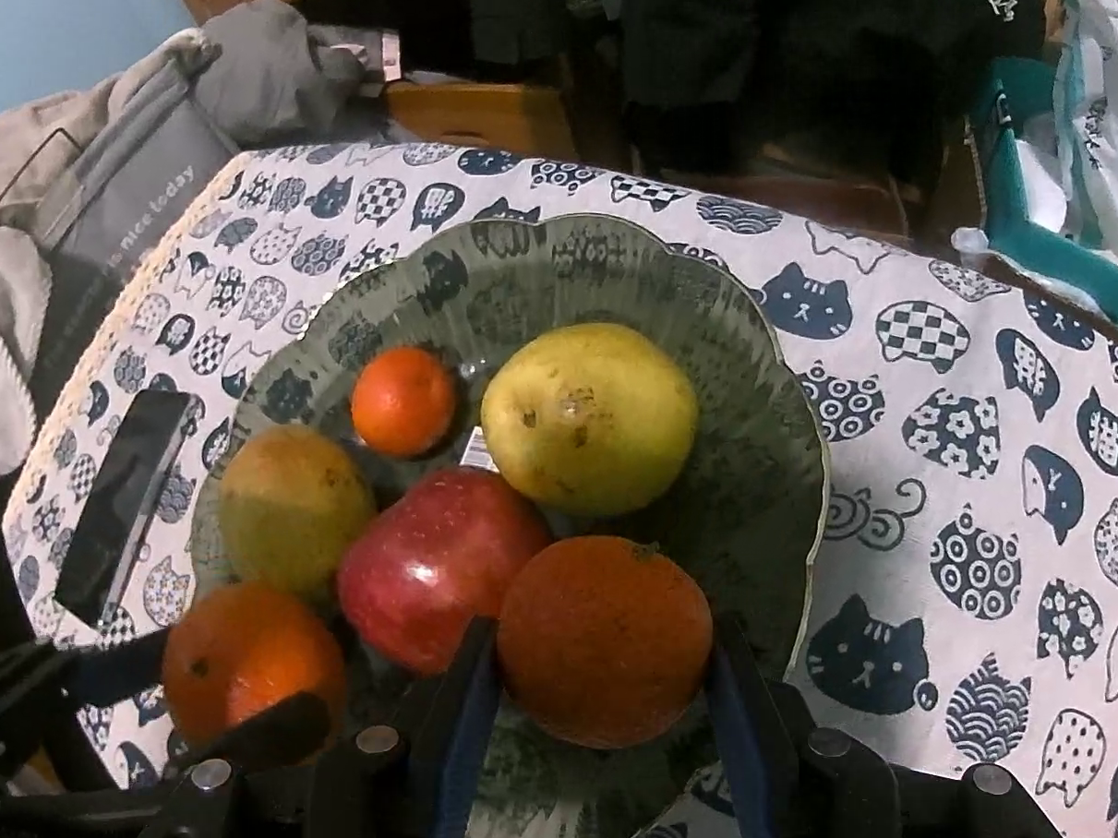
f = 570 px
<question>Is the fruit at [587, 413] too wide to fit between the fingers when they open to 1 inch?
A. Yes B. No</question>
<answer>A. Yes</answer>
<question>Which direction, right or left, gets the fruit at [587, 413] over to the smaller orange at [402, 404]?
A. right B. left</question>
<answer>B. left</answer>
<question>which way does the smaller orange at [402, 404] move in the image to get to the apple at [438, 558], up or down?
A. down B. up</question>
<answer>A. down</answer>
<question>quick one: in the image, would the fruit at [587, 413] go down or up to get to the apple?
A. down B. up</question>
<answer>A. down</answer>
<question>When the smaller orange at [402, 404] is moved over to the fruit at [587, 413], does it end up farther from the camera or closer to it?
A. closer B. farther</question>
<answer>A. closer</answer>
